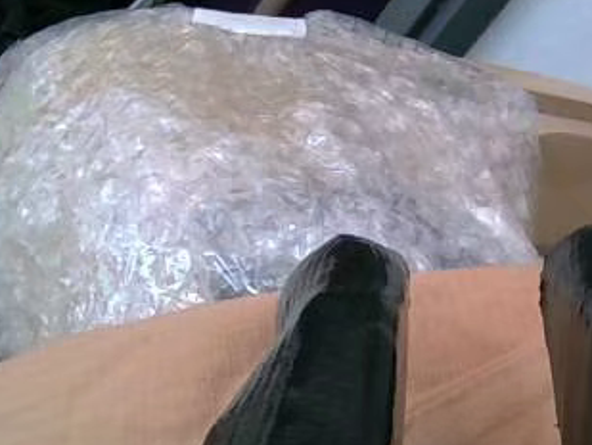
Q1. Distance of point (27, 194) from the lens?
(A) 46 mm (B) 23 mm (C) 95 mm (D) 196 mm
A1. (D)

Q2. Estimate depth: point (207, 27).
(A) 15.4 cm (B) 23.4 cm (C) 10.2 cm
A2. (B)

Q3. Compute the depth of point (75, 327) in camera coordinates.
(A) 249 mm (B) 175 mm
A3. (B)

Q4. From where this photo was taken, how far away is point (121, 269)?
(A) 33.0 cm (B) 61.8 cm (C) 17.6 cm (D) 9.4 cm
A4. (C)

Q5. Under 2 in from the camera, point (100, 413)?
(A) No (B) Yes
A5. (A)

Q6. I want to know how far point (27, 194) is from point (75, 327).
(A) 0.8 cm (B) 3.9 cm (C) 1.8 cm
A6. (B)

